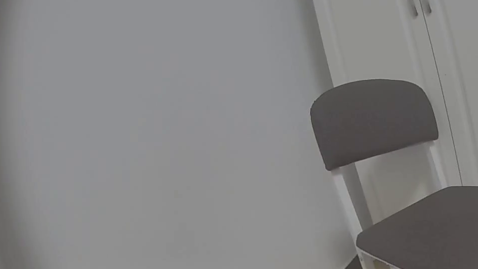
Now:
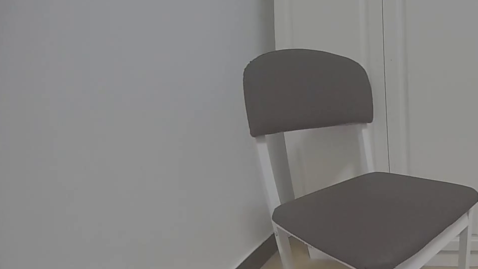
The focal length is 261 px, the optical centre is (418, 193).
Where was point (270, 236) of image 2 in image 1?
[353, 259]
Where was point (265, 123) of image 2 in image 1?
[338, 156]
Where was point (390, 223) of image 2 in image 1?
[474, 237]
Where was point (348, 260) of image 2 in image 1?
out of view
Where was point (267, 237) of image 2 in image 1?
[350, 261]
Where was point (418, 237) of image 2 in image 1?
out of view
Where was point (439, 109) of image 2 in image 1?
out of view
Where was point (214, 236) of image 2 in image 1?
[300, 266]
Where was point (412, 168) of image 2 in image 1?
out of view
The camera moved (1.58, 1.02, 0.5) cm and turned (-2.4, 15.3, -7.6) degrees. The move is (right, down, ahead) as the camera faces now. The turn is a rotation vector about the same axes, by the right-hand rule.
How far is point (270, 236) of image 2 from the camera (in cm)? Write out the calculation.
Same point in image 1: (353, 259)
Lens distortion: too large to triangulate
Estimated depth ≈ 112.9 cm
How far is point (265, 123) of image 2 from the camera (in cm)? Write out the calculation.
Same point in image 1: (338, 156)
Lens distortion: too large to triangulate
Estimated depth ≈ 52.2 cm
